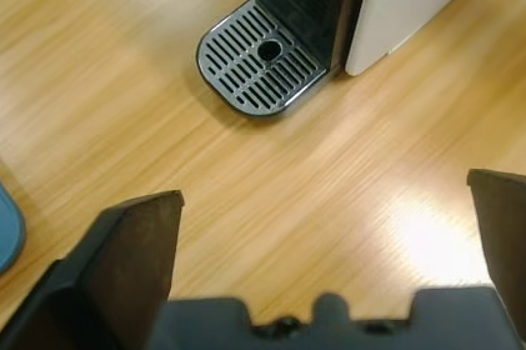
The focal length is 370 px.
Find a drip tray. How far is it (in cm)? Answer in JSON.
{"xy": [251, 58], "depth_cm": 28.5}
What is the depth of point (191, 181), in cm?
28.8
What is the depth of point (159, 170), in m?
0.288
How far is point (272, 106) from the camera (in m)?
0.280
